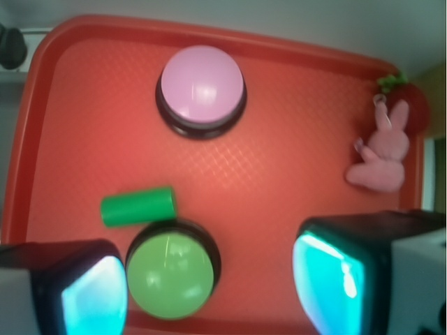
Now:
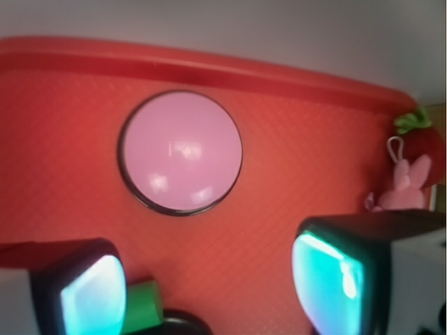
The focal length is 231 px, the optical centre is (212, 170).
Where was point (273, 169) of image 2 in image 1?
[273, 115]
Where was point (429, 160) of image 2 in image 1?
[407, 105]
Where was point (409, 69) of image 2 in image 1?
[379, 34]
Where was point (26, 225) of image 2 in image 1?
[87, 139]
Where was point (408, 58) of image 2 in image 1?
[374, 23]
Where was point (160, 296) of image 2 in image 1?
[177, 203]
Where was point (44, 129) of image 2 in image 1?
[110, 75]
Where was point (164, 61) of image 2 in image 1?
[194, 32]
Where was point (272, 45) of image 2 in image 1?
[268, 19]
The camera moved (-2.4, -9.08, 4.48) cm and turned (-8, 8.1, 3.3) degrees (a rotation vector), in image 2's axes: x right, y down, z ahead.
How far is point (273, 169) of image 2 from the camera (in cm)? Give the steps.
In image 1: (273, 115)
Lens distortion: small
Corrected for the turn = (273, 115) rotated by (8, -8.1, -3.3) degrees = (237, 79)
Disparity in y = 79 - 169 = -90 px
Pixels from centre = 79 - 170 = -91 px
Depth = (focal length * move down - pixels from centre * move ahead) / disparity = (231 * (-9.08) - (-91) * 4.48) / (-90) = (-2097.48 - (-407.68)) / (-90) = -1689.8 / (-90) = 18.8 cm
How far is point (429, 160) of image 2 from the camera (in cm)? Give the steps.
In image 1: (407, 105)
Lens distortion: too large to triangulate
Depth by eye: about 16.6 cm
